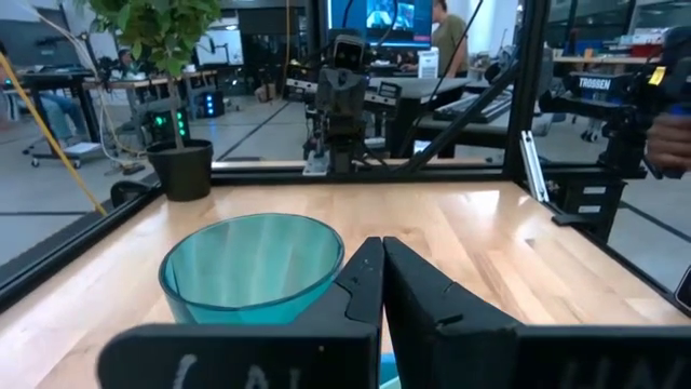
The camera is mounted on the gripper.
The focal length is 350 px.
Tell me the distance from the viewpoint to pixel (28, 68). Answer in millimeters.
Looks like 3525 mm.
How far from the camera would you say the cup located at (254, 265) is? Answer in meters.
Maybe 0.214 m.
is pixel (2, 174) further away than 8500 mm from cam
no
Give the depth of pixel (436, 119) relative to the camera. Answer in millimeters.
It's 1025 mm away.
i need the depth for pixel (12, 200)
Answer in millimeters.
Approximately 2833 mm.
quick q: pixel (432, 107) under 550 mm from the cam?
no
